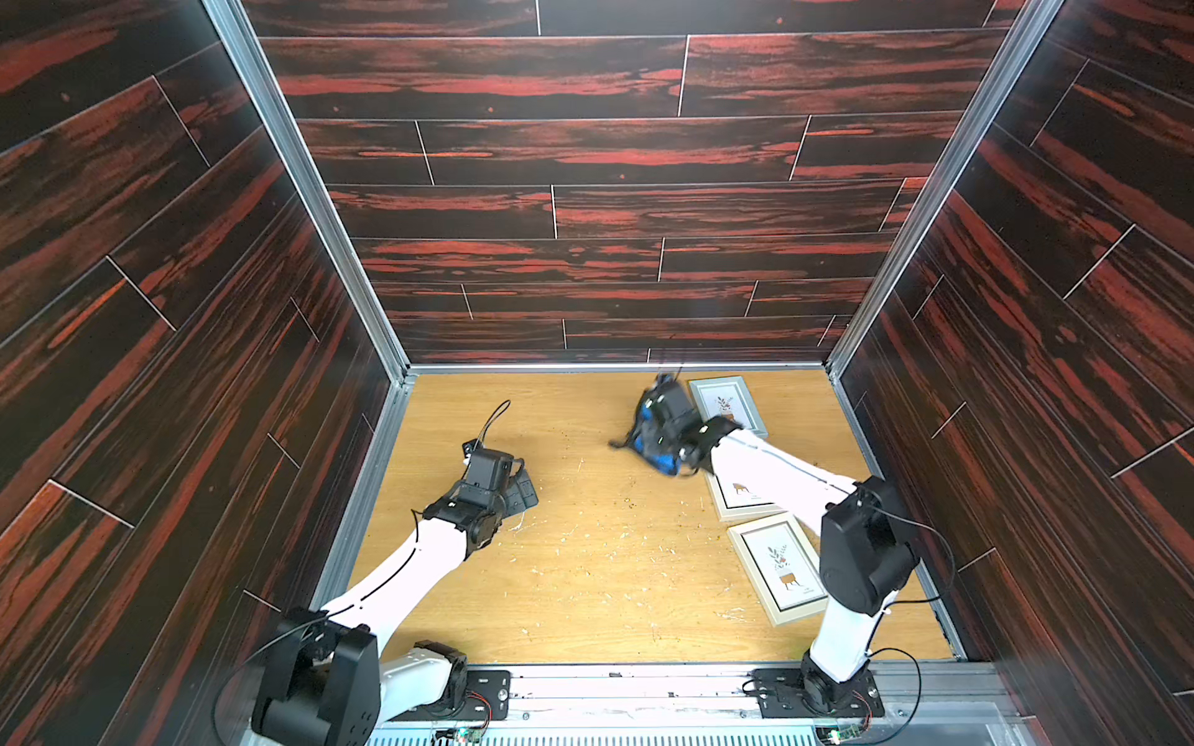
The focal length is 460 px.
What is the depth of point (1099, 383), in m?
0.598
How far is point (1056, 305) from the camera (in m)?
0.656
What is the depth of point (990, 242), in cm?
76.6
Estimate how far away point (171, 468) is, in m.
0.596
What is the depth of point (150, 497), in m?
0.568
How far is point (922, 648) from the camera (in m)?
0.807
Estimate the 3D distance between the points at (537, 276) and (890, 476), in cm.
93.6
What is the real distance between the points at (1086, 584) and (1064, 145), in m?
0.617
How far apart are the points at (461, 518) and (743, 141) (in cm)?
79.7
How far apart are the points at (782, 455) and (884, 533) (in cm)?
13.7
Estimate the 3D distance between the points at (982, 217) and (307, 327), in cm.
124.5
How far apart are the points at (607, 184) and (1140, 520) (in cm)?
91.6
